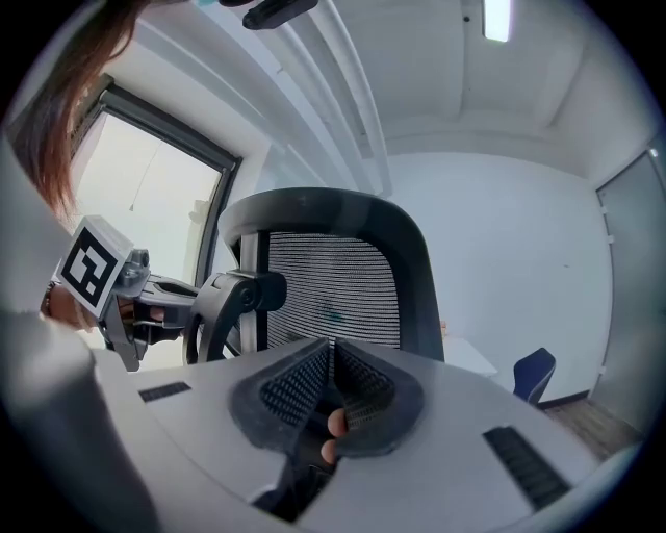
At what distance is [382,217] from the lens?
0.10 metres

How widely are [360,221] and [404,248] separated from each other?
0.04 meters

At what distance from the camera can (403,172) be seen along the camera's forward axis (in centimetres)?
135.9

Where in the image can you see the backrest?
[333,282]

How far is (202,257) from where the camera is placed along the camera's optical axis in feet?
2.17

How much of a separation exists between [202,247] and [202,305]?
2.620 feet

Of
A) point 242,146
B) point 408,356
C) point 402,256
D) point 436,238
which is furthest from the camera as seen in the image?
point 436,238

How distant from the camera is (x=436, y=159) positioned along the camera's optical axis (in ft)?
4.03

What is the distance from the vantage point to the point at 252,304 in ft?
0.40

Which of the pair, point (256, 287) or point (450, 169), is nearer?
point (256, 287)

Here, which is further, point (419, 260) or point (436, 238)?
point (436, 238)

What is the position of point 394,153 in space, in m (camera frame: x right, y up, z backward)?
(0.655, 1.195, -1.423)

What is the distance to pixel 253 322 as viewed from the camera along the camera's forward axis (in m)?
0.13

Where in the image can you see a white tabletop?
(468, 357)

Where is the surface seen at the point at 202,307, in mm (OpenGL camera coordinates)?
(-108, -35, -104)

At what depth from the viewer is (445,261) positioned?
3.591ft

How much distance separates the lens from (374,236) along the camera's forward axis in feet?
0.34

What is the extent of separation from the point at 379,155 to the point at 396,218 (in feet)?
3.64

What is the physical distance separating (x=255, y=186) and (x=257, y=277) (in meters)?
0.69
